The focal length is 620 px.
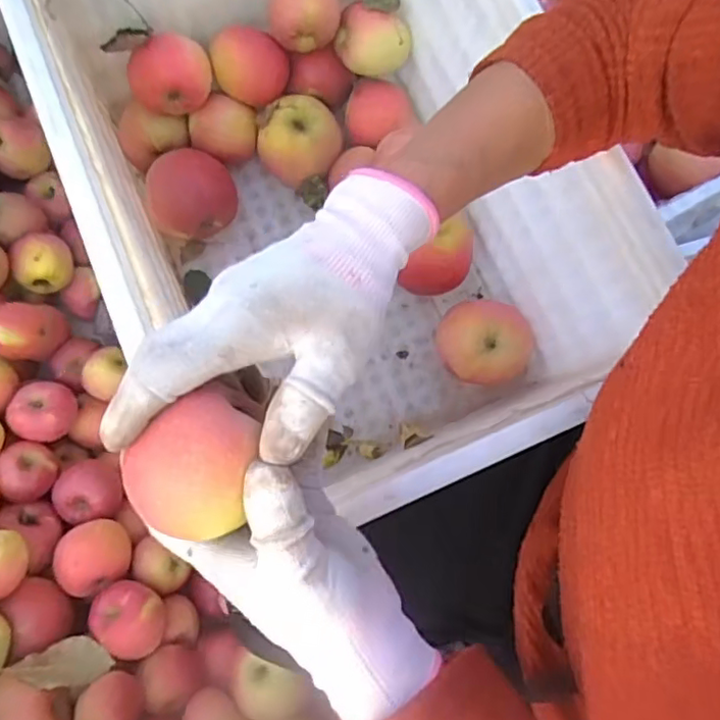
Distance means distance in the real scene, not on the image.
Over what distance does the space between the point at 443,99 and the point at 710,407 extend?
453 millimetres

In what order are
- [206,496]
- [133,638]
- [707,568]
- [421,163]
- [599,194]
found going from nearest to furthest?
[707,568] < [206,496] < [421,163] < [599,194] < [133,638]

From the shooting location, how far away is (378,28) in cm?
57.9

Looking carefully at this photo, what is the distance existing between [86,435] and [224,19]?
0.571m

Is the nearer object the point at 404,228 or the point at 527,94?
the point at 404,228

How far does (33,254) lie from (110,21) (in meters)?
0.384

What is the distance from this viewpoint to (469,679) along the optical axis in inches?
11.46

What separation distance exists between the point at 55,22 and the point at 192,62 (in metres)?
0.115

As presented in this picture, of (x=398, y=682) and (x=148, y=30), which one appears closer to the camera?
(x=398, y=682)

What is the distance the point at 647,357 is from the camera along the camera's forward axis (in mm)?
267

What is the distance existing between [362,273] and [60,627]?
65.3 cm

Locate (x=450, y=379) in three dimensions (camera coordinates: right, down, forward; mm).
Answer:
(91, 19, 654)

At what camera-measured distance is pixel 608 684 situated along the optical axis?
0.241 metres

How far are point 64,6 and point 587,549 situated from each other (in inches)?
21.44

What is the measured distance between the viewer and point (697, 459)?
227 mm

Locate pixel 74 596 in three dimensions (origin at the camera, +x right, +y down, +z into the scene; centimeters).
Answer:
(-34.2, 28.0, 73.9)

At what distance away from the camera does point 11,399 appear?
0.780m

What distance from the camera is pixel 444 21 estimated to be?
0.531 m

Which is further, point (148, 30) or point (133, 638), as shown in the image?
point (133, 638)

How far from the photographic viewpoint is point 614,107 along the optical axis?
33.3 centimetres

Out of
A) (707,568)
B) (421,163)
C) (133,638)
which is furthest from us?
(133,638)

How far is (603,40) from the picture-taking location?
316 mm

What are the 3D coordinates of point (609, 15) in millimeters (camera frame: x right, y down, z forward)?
(128, -179, 320)
